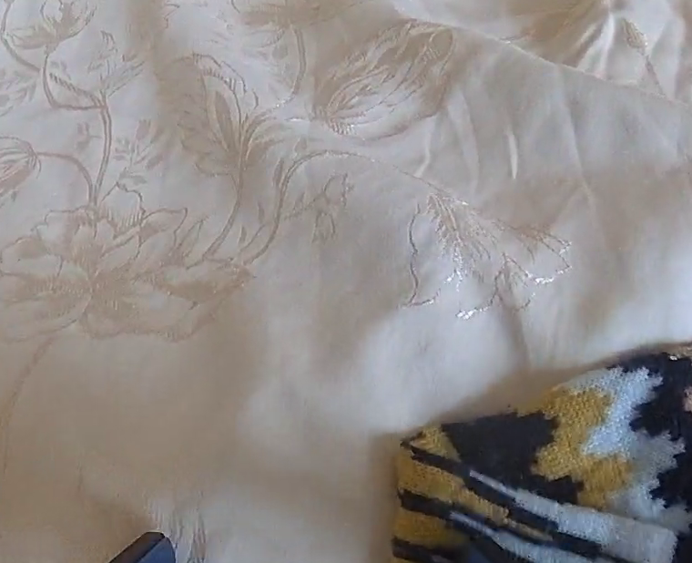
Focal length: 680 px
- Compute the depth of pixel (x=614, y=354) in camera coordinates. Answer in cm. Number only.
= 16.3
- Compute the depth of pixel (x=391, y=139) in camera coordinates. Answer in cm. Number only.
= 21.9
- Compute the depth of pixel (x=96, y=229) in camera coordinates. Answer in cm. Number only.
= 22.4
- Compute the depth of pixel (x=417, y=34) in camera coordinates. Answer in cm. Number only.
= 24.3
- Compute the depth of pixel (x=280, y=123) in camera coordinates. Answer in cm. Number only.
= 22.3
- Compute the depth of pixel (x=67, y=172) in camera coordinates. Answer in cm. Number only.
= 24.3
